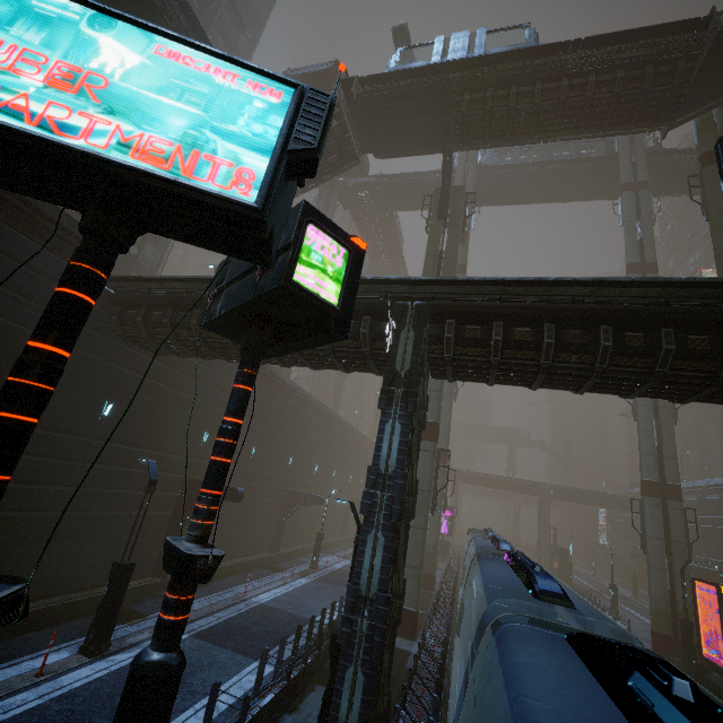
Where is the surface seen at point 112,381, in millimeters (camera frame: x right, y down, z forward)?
(-10718, 851, 15555)

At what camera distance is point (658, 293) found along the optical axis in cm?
934

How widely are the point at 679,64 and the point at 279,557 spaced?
3874cm

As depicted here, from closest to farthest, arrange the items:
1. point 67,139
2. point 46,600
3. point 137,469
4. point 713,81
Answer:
point 67,139
point 46,600
point 137,469
point 713,81

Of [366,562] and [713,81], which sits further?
[713,81]

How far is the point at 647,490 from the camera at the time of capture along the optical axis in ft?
81.5

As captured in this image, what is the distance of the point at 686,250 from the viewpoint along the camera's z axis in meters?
74.1

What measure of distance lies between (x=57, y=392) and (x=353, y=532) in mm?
45324

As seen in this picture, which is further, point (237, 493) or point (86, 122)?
point (237, 493)

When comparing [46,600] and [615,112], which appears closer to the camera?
[46,600]

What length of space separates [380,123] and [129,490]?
2630 cm

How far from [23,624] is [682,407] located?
293 feet

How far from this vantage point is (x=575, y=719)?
14.7ft

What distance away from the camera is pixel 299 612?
1739 centimetres

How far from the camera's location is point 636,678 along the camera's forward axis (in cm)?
264

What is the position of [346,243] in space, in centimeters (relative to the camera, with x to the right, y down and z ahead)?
(-21, -162, 496)

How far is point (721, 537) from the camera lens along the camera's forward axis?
36.4 metres

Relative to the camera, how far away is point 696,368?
9.04 meters

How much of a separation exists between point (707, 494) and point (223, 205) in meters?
55.7

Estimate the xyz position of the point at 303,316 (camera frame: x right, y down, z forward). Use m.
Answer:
(-0.79, -0.60, 4.89)

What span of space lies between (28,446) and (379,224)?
46223mm

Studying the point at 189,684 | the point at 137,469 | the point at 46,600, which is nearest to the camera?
the point at 189,684

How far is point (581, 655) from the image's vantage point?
140 inches
